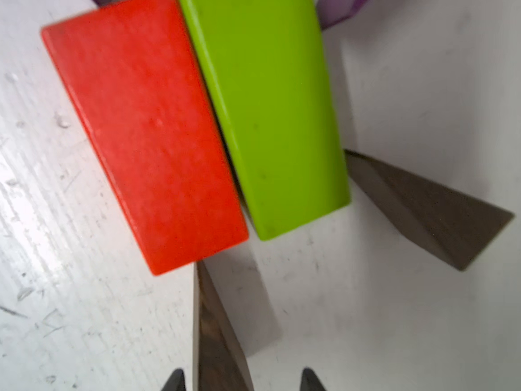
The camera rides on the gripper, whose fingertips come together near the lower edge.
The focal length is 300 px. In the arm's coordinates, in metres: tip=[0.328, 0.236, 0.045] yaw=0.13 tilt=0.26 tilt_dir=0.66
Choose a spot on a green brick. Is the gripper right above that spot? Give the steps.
Green brick: at (250, 14)
Where the gripper would land: (241, 367)
Error right in the image ≈ 0.002 m
Error up in the image ≈ 0.097 m
Image right, in the arm's axes = (cos(yaw), sin(yaw)) = (cos(0.13), sin(0.13)) = (0.992, 0.130)
Image up, in the arm's axes = (-sin(yaw), cos(yaw)) = (-0.130, 0.992)
Move = error right × image right + error up × image up = 0.002 × (0.992, 0.130) + 0.097 × (-0.130, 0.992) = (-0.011, 0.096) m
New position = tip + move = (0.328, 0.236) + (-0.011, 0.096) = (0.317, 0.332) m
Distance to move = √((-0.011)² + 0.096²) = 0.097 m
Lined up (within 0.02 m)? 0.097 ≥ 0.02, so no
